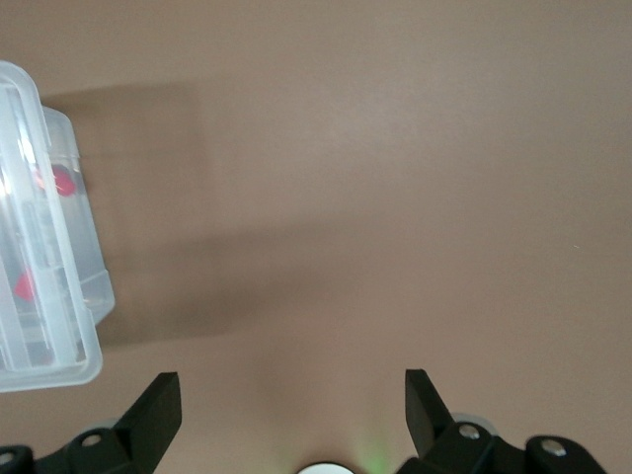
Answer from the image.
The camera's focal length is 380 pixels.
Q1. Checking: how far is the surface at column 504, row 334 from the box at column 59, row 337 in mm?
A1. Somewhere around 659 millimeters.

